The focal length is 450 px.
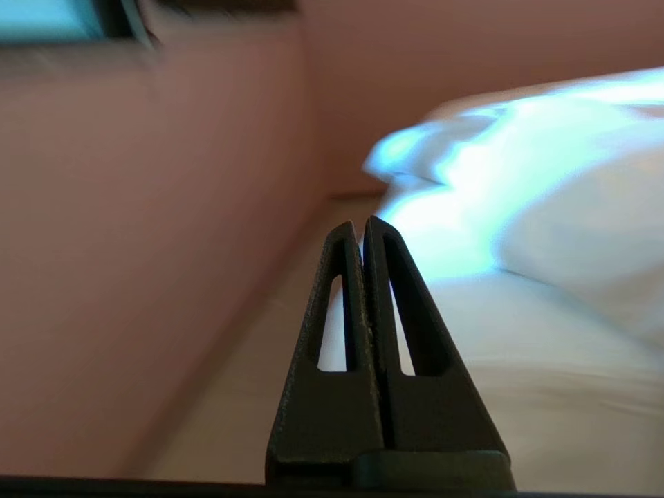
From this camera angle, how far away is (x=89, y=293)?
3.457 feet

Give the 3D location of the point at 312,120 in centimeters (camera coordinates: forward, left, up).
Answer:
(243.7, 10.7, 69.3)

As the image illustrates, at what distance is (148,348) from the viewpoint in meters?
1.218

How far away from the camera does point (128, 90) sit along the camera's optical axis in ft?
3.965

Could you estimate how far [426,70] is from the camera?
2.275 meters

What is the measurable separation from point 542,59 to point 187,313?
1947 mm

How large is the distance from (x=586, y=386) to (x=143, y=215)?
1.113 meters

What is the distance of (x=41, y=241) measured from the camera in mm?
951

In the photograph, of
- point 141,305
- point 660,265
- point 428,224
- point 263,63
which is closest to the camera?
point 660,265

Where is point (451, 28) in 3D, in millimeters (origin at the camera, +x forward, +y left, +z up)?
(2151, -565, 1048)

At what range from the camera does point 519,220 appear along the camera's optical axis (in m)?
0.625

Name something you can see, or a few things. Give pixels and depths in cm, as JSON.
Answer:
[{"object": "duvet", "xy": [638, 207], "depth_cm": 51.3}]

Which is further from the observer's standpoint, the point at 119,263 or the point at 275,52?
the point at 275,52

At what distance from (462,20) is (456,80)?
0.886 feet

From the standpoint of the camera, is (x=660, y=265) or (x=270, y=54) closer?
(x=660, y=265)

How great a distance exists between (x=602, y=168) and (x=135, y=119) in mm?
1127

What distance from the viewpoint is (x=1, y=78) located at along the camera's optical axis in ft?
2.921

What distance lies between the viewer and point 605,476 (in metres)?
0.543
